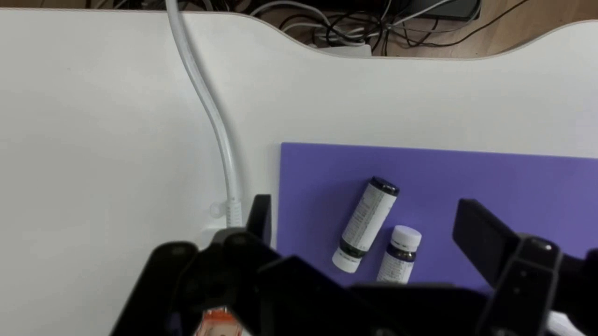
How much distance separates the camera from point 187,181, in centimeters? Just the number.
28.7
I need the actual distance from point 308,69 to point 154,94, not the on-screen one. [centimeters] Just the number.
12.4
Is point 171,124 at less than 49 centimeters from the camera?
yes
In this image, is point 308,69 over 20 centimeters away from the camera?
yes
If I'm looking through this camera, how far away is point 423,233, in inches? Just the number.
11.5
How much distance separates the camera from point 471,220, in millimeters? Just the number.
146
